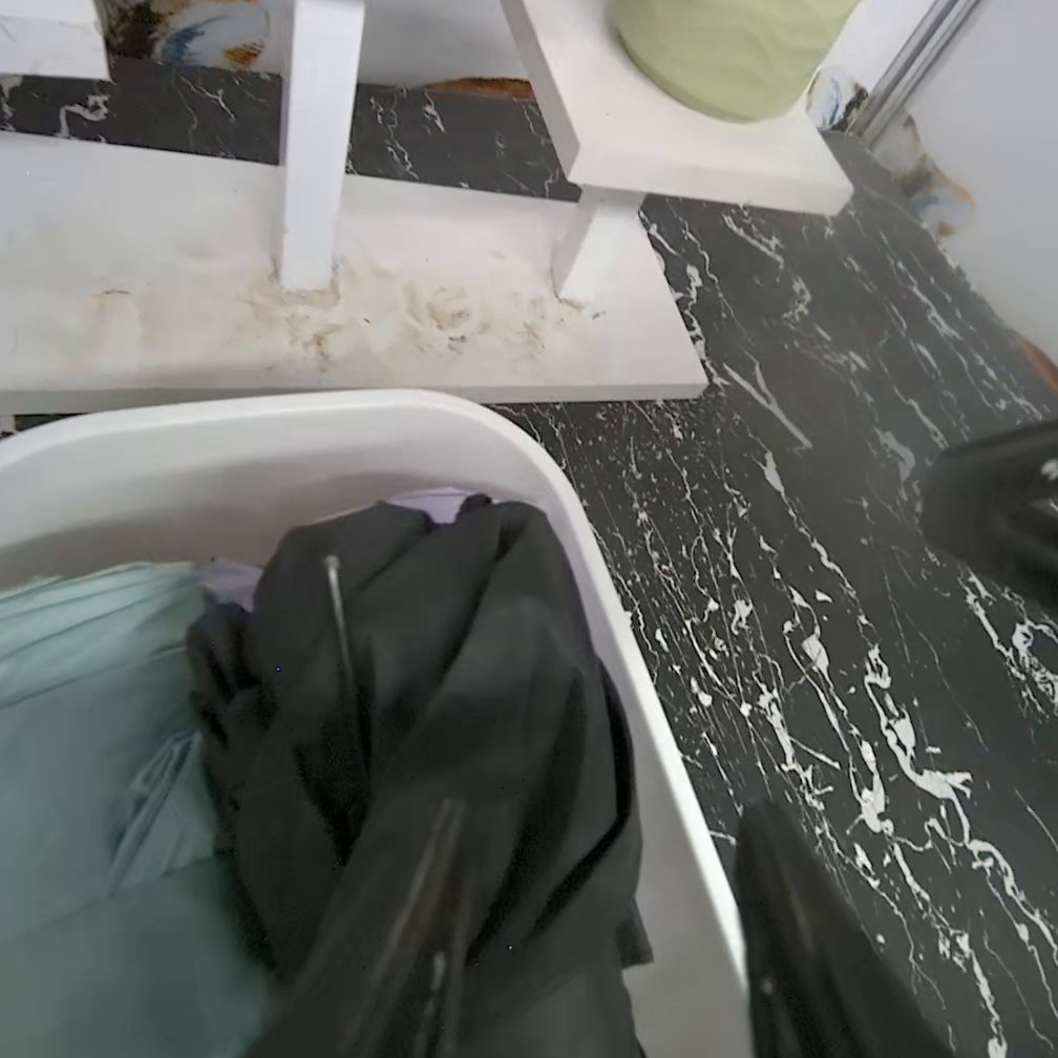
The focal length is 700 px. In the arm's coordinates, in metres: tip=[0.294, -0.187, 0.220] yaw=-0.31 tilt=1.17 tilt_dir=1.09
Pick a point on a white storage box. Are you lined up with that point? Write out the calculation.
White storage box: at (164, 483)
Where the gripper would land if lowered vertically: (537, 873)
Gap right in the picture ~ -0.091 m
Gap up in the picture ~ 0.088 m
Picture right, in the arm's axes = (cos(yaw), sin(yaw)) = (cos(-0.31), sin(-0.31)) = (0.952, -0.305)
Picture up, in the arm's axes = (-sin(yaw), cos(yaw)) = (0.305, 0.952)
Move = gap right * picture right + gap up * picture up = -0.091 * (0.952, -0.305) + 0.088 * (0.305, 0.952) = (-0.060, 0.112) m
Goal = tip + move = (0.294, -0.187) + (-0.060, 0.112) = (0.234, -0.075) m
Distance to move = sqrt((-0.060)**2 + 0.112**2) = 0.127 m
Lined up (within 0.02 m)? 0.127 >= 0.02, so no
